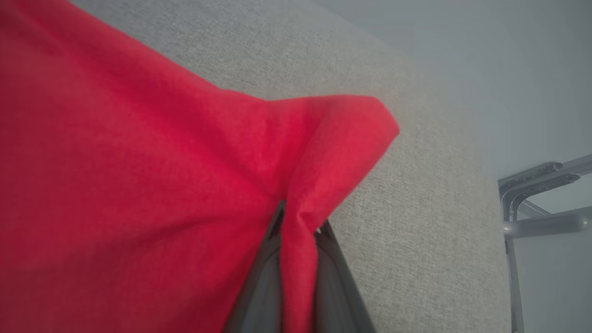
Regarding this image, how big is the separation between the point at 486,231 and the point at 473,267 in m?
0.04

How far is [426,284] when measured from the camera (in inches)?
5.56

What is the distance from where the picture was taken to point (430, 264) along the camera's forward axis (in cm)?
14.7

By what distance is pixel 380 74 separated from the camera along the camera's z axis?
194mm

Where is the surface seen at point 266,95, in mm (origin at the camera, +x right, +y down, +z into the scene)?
(-18, -55, 140)

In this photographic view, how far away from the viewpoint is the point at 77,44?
105mm

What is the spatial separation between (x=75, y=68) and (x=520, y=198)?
2.898ft

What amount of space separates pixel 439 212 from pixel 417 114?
0.08m

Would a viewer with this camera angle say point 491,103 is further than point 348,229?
Yes

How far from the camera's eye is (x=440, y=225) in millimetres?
160

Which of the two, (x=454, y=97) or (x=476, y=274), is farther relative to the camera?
(x=454, y=97)

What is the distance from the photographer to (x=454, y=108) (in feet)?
0.71

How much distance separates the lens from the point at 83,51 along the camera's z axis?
0.347 feet

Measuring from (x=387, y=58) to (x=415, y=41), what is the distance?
32.7cm

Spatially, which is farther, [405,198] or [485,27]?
[485,27]

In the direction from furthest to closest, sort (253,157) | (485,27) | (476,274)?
(485,27) > (476,274) > (253,157)

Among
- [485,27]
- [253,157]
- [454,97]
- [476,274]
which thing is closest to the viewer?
[253,157]

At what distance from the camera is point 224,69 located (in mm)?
136

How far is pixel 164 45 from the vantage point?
0.423 feet

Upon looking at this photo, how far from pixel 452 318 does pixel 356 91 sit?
0.548 ft

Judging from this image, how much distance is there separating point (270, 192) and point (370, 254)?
7.0 cm

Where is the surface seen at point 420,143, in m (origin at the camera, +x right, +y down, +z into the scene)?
(0.098, -0.032, 0.178)

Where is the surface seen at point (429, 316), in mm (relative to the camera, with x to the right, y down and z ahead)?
(81, 81, 136)
